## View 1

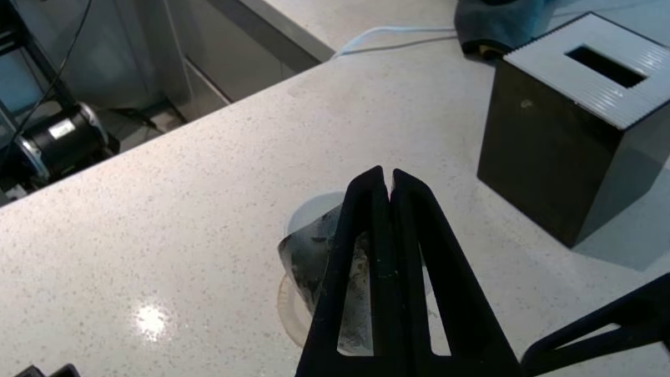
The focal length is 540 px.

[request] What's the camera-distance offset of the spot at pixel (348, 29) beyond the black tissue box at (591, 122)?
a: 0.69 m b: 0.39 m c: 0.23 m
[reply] b
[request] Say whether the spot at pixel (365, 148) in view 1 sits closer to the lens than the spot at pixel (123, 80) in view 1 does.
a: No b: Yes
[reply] b
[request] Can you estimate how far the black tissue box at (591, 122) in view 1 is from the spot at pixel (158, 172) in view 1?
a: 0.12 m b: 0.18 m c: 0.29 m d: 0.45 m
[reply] d
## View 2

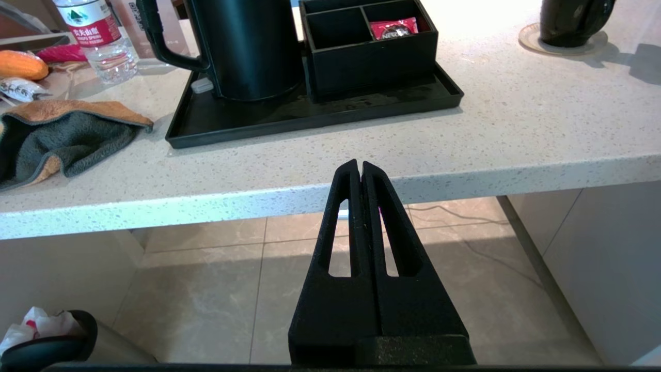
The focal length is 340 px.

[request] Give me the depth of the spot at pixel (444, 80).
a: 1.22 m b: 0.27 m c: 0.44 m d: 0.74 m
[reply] c
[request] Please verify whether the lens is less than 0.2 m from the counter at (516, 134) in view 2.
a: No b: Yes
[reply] a
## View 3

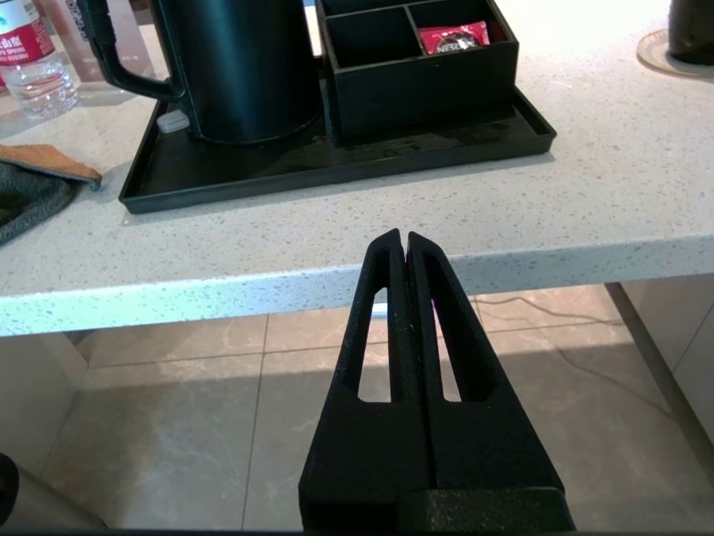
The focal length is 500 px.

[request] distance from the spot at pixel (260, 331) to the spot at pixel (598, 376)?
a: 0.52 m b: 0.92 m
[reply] b
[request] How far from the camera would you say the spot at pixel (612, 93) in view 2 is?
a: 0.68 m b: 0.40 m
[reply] b
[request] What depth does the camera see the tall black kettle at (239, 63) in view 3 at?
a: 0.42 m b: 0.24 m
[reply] a
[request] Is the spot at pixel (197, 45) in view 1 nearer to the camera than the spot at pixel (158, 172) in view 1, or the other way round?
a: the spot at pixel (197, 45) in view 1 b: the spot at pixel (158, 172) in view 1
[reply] b
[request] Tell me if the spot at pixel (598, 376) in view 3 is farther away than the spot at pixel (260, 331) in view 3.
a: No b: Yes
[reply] a
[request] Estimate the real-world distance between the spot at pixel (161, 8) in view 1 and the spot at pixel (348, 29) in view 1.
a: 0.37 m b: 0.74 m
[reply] b
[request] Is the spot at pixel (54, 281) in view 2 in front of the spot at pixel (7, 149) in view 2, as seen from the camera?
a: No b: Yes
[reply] a
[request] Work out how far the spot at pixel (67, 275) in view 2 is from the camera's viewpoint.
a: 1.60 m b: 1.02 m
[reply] b
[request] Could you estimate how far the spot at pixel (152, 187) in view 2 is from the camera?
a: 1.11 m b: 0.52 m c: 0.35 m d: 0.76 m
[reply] c
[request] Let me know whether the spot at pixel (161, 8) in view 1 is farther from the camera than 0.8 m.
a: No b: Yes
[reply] b
